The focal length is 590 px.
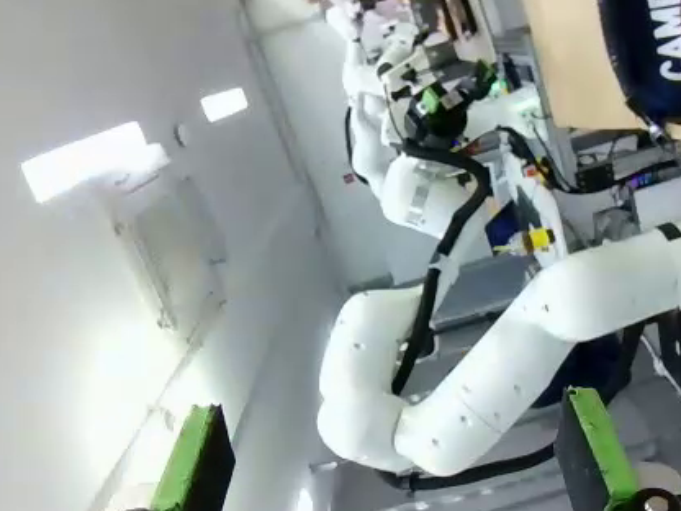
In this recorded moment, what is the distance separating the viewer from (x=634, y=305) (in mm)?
571

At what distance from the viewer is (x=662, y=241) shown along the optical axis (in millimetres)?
572

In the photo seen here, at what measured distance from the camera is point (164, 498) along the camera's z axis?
106mm

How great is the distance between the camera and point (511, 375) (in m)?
0.61

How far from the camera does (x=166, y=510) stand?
0.10 m

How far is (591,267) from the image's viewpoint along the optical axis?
0.58 metres
